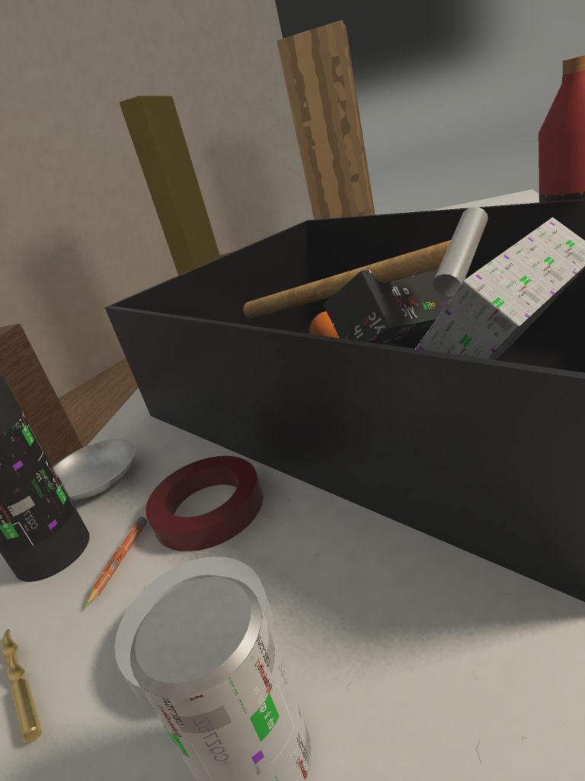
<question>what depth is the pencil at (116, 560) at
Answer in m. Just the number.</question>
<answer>0.477</answer>
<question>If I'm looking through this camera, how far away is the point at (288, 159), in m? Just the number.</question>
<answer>5.200</answer>
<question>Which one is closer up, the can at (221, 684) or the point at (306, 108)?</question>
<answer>can at (221, 684)</answer>
